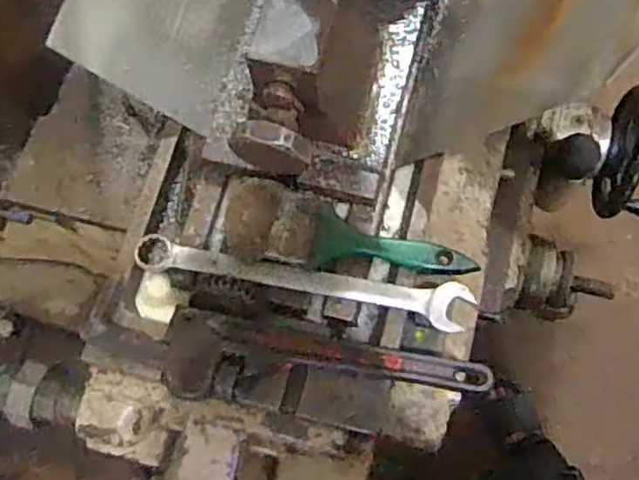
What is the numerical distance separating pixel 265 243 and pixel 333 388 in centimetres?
13.1

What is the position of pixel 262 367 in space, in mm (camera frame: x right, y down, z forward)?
(-45, 101, 544)

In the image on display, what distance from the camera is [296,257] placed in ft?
1.857

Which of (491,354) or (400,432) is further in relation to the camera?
(491,354)

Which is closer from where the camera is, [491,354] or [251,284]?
[251,284]

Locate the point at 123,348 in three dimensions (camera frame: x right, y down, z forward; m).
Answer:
(-0.157, 0.087, 0.557)

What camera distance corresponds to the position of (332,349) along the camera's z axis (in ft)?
1.821

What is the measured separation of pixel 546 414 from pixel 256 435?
1.161 meters

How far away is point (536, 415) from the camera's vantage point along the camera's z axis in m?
1.545

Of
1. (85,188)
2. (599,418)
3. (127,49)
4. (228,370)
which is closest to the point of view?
(228,370)

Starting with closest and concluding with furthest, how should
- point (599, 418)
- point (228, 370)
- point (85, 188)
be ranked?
point (228, 370) < point (85, 188) < point (599, 418)

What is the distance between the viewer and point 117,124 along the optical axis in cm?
85.3

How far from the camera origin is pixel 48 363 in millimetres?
618

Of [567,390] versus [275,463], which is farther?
[567,390]

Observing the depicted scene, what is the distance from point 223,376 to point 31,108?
1.664ft

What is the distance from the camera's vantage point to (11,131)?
2.792ft

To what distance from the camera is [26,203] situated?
2.720ft

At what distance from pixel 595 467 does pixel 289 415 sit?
1.240m

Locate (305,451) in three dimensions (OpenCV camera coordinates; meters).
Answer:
(-0.012, 0.185, 0.597)

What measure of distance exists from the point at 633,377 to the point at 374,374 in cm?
127.7

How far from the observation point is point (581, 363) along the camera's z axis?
5.210ft

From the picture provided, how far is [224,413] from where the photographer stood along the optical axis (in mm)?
564

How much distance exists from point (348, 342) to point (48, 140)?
49.9cm
